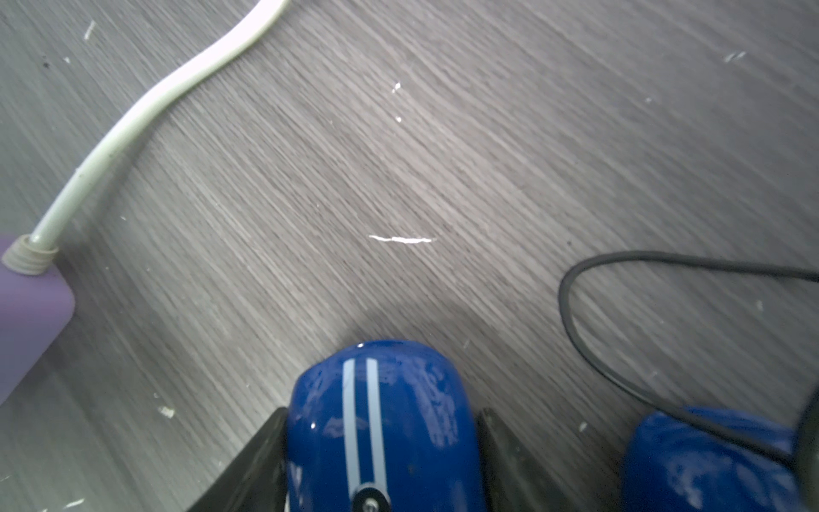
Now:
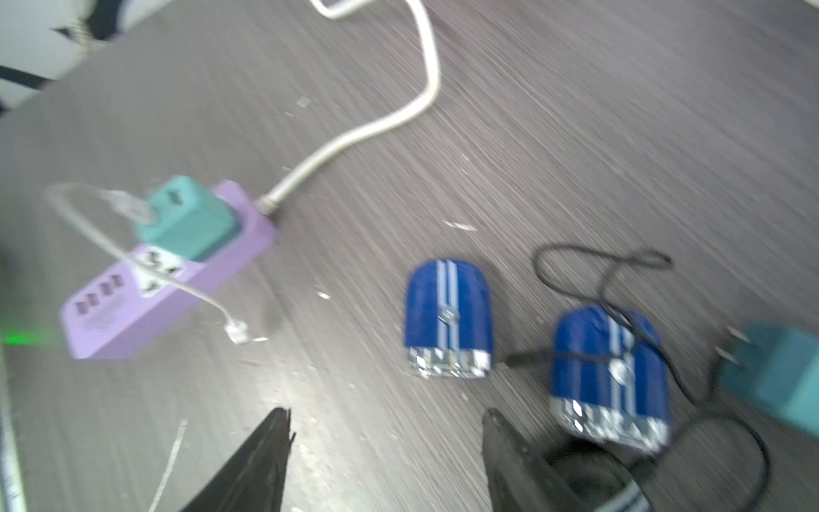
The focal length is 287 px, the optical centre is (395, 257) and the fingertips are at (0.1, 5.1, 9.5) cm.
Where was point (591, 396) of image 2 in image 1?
out of view
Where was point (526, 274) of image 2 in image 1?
[546, 329]
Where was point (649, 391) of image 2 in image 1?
out of view
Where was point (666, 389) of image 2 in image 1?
out of view
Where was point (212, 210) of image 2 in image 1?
out of view
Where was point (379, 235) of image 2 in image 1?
[251, 280]
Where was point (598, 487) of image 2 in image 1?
out of view
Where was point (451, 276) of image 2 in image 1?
[370, 406]
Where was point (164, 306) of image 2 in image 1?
out of view
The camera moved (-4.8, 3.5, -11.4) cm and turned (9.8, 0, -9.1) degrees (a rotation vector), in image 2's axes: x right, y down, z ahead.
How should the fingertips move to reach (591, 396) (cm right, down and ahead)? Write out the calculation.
In image 1: out of view, so can't triangulate
Depth ~ 15.4 cm
Right of the camera ~ 10.5 cm
Down from the camera ~ 7.0 cm
Offset = (right, down, depth) - fingertips = (10.5, 7.0, 15.4) - (0.1, 5.1, 9.5) = (10.4, 1.9, 5.9) cm
Between the fingers? no
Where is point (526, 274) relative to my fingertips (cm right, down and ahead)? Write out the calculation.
In image 1: (546, 329)
Lens distortion: small
Corrected for the turn = (546, 329) rotated by (-9.8, 0, 9.1) degrees = (538, 409)
Disparity in y = 409 - 274 = 135 px
Pixels from centre = 409 - 257 = 152 px
Depth = (focal length * move down - pixels from centre * move ahead) / disparity = (287 * 3.5 - 152 * (-11.4)) / 135 = (1004.5 - (-1732.8)) / 135 = 2737.3 / 135 = 20.3 cm
Right of the camera = (x - centre x) * depth / focal length = (526 - 395) * 20.3 / 287 = 9.3 cm
Down from the camera = (y - centre y) * depth / focal length = (274 - 257) * 20.3 / 287 = 1.2 cm
Offset = (right, down, depth) - fingertips = (9.3, 1.2, 20.3) - (0.1, 5.1, 9.5) = (9.2, -3.9, 10.8) cm
Between the fingers? no
